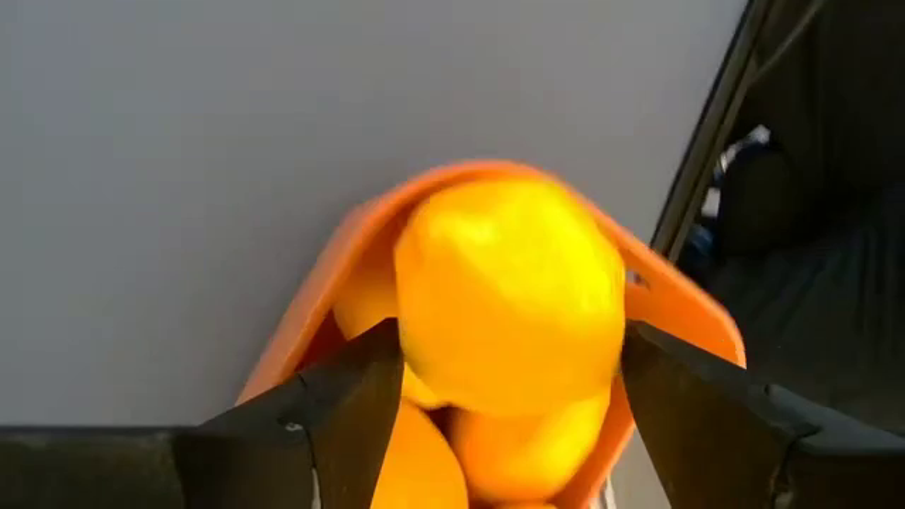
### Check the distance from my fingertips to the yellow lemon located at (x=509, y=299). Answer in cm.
2.8 cm

